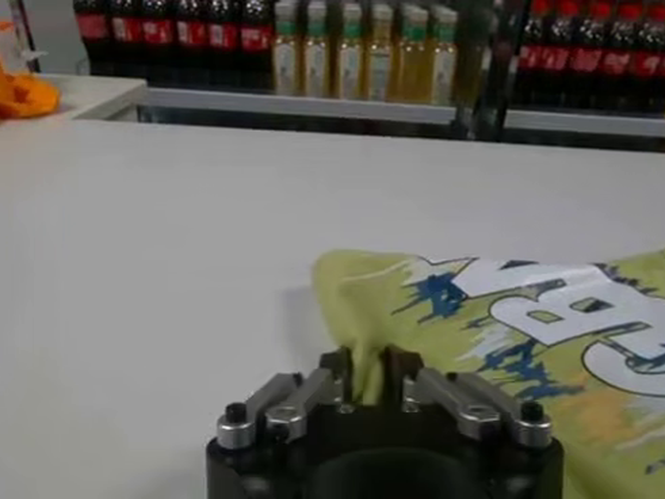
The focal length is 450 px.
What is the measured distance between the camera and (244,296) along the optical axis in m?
0.28

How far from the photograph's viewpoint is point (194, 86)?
1050 millimetres

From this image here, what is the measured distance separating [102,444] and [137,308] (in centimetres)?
9.4

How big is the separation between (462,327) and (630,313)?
0.325 feet

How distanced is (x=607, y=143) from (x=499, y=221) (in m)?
1.13

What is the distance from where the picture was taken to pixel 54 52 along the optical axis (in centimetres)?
105.1

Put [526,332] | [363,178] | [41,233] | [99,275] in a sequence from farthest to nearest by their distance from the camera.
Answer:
1. [363,178]
2. [41,233]
3. [99,275]
4. [526,332]

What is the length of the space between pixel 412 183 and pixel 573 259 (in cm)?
17.2

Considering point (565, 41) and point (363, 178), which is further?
point (565, 41)

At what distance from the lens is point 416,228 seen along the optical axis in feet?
1.23

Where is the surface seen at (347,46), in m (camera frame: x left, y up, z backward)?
(-0.034, 0.457, -1.013)

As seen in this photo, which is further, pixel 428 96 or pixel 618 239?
pixel 428 96

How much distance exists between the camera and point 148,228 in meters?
0.35

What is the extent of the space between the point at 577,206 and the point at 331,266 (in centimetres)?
28.9

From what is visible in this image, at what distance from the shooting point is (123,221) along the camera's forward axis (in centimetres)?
36.0

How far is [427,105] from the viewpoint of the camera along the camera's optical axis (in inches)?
41.96

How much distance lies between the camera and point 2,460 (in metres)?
0.18

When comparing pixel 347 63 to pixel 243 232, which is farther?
pixel 347 63

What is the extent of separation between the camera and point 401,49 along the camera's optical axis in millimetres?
1022

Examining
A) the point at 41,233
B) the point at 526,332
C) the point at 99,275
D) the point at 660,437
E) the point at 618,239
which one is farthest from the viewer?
the point at 618,239

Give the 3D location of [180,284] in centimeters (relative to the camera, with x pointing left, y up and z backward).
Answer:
(9.9, -2.3, -29.3)

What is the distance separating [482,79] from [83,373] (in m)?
0.94

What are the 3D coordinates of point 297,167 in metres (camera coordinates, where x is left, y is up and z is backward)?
(0.037, 0.086, -0.476)
